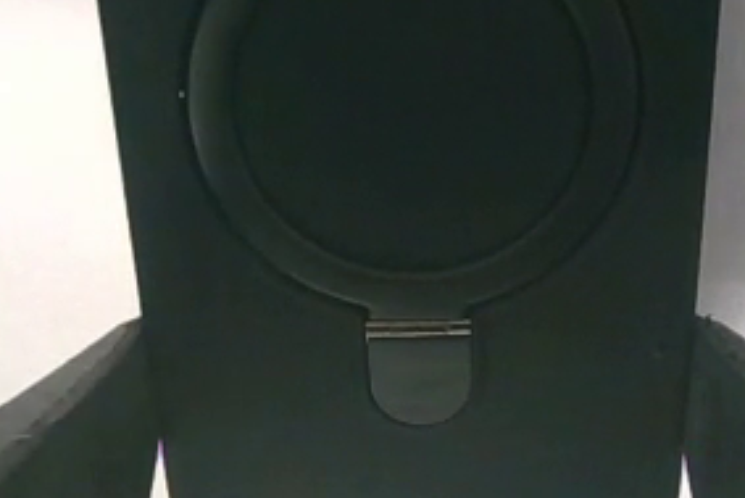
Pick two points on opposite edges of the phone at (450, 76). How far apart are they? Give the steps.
Real size ≈ 7.3 cm
Edges: (111, 76), (712, 76)
Size in the image = 712 - 111 = 601 px
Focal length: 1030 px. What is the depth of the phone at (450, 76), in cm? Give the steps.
Distance from the camera = focal length × real size / size in the image = 1030 × 7.3 / 601 = 12.5 cm
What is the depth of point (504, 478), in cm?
14.7
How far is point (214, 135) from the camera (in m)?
0.13
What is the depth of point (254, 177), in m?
0.13
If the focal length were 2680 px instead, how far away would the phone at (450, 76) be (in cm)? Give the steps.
Distance from the camera = focal length × real size / size in the image = 2680 × 7.3 / 601 = 32.6 cm
